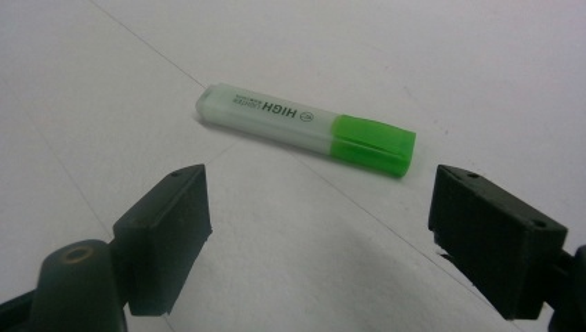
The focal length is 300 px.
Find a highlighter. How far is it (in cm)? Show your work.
Location: (304, 127)
Edges: (201, 95), (412, 157)
Apparent size = sqrt((412 - 201)^2 + (157 - 95)^2) = 220 px
Physical size: about 11.8 cm
Depth = focal length * physical size / apparent size = 300 * 11.8 / 220 = 16.1 cm
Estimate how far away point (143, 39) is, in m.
0.233
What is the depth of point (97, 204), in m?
0.149
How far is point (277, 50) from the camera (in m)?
0.217
